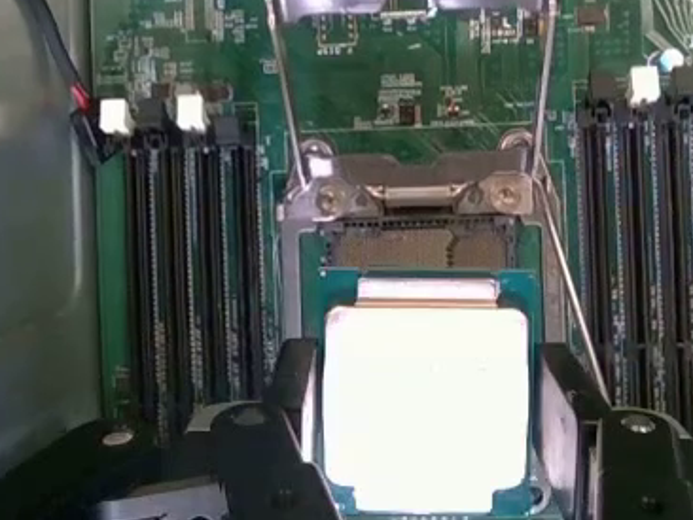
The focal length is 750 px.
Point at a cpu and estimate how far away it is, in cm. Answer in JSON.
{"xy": [426, 418], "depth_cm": 14.2}
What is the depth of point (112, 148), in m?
0.202
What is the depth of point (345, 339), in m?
0.144
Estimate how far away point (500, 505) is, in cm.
14.1
